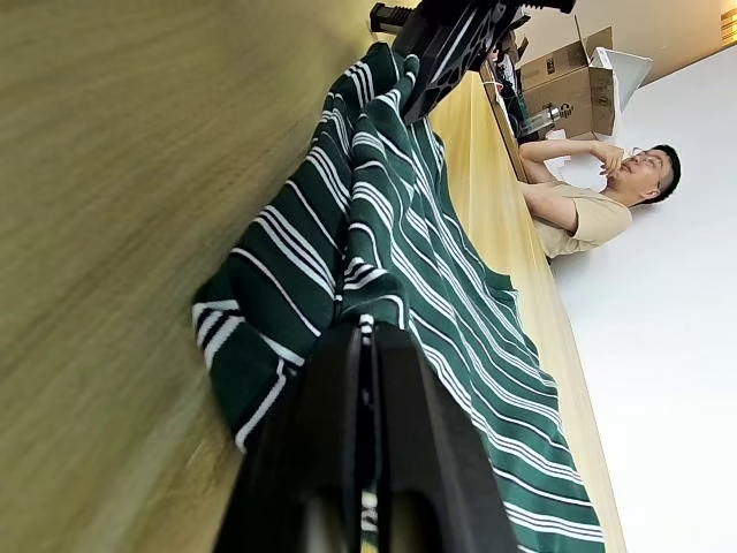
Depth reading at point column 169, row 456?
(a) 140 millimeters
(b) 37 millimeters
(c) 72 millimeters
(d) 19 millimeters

(c) 72 millimeters

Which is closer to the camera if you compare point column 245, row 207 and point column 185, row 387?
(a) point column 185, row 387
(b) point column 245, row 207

(a) point column 185, row 387

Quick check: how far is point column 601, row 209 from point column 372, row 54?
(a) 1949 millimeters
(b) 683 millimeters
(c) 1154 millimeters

(c) 1154 millimeters

